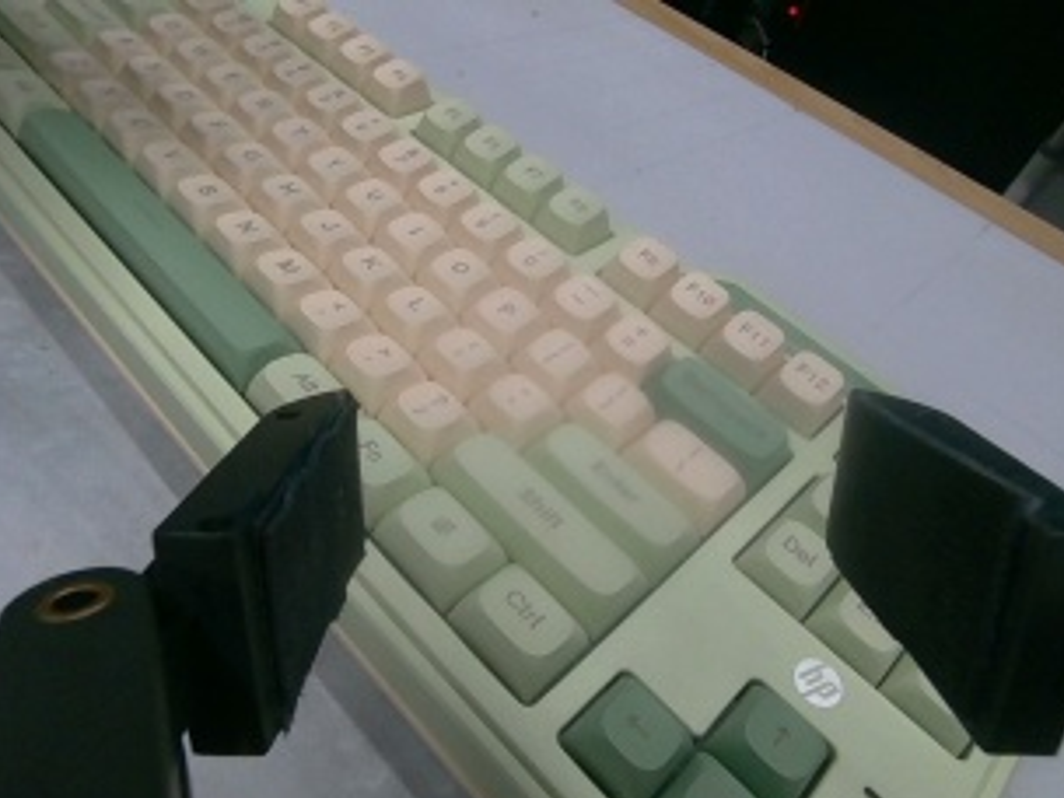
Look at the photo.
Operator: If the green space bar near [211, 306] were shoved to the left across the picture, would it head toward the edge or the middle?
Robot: The edge.
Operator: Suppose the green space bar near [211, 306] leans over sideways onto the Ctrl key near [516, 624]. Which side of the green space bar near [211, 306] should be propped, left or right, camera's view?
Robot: Right.
